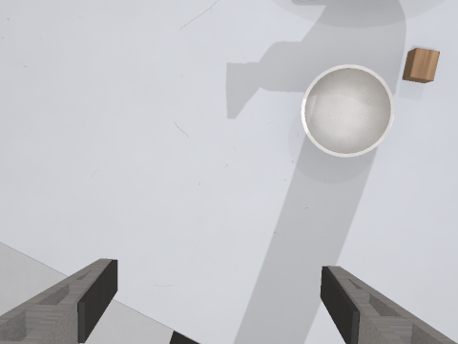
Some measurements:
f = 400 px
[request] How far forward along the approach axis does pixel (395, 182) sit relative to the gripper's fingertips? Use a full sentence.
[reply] The approach depth from the fingertips to pixel (395, 182) is about 9.2 inches.
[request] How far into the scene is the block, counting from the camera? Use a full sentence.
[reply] The image puts the block at a depth of 13.6 inches.
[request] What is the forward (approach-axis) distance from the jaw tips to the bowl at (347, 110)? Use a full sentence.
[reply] Counting only the direction the gripper points, the bowl is ahead of the jaw tips by 9.2 inches.
